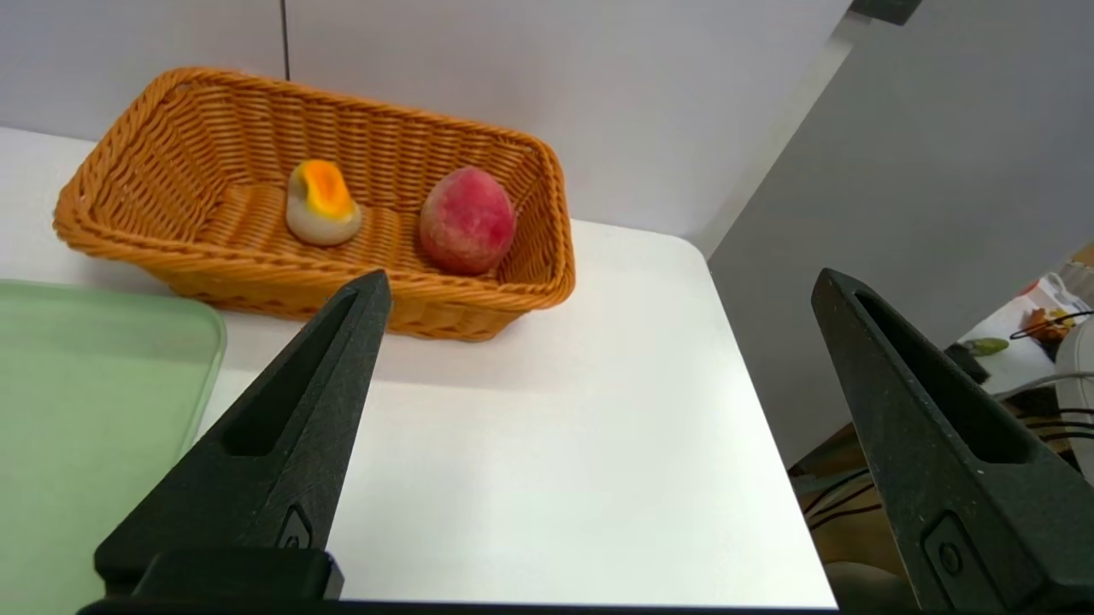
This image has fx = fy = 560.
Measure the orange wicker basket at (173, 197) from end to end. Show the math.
True span ≈ 29.5 cm
Edges: (82, 164), (571, 250)
Span in the image = √((571 − 82)² + (250 − 164)²) = 497 px
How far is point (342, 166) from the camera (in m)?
0.454
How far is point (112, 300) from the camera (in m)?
0.349
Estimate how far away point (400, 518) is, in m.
0.321
